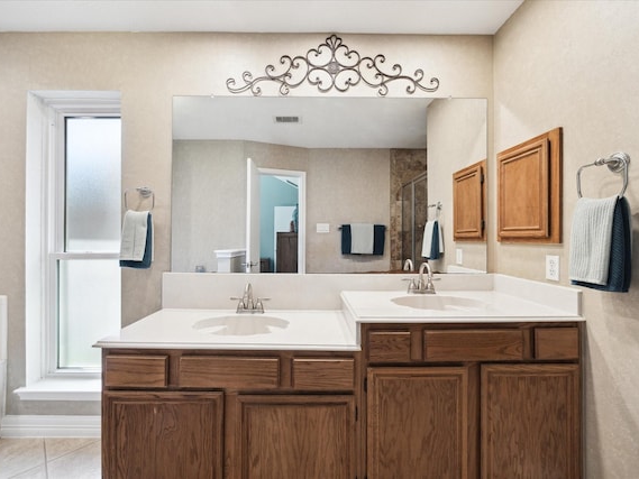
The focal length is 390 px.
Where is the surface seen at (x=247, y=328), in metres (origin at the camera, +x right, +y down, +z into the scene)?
(-0.37, 0.45, 2.00)

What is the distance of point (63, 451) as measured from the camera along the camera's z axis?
2099mm

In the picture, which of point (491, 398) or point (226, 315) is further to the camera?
point (226, 315)

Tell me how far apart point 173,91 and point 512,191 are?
74.9 inches

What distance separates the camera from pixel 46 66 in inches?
86.0

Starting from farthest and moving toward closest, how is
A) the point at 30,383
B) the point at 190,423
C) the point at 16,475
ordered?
the point at 30,383 → the point at 16,475 → the point at 190,423

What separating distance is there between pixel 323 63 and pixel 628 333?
6.12ft

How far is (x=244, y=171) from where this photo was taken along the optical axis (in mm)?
2189

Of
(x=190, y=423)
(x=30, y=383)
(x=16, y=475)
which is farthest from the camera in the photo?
(x=30, y=383)

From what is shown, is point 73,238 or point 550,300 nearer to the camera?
point 550,300

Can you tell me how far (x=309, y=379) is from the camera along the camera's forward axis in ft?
5.08

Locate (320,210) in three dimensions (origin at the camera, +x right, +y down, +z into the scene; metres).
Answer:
(0.00, -0.16, 2.21)

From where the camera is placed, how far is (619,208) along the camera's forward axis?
135cm

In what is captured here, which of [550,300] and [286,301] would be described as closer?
[550,300]

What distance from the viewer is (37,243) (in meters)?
2.30

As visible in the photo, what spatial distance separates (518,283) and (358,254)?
82 centimetres

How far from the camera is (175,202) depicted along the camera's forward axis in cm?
219

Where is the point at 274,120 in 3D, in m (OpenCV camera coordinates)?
(-0.25, -0.67, 2.21)

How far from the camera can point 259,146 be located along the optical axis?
86.7 inches

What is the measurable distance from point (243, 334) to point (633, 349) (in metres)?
1.58

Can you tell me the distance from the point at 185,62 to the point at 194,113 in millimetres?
294

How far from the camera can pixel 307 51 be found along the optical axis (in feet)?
7.25

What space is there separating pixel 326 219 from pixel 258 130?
626 mm
